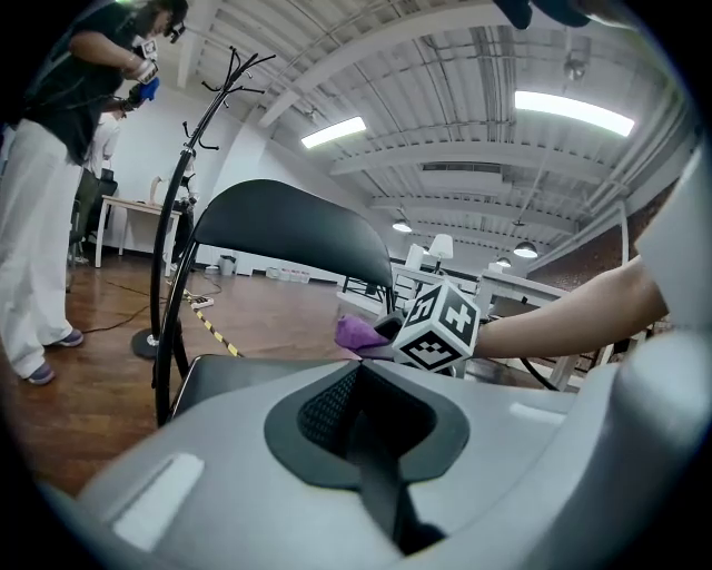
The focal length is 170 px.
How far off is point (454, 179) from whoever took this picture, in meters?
2.529 m
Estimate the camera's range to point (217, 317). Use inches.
41.9 in
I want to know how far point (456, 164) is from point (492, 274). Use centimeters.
299.2 cm
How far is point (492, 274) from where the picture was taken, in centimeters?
50.8 cm
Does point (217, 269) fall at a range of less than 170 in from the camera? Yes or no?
yes
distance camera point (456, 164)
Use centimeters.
232.5 cm
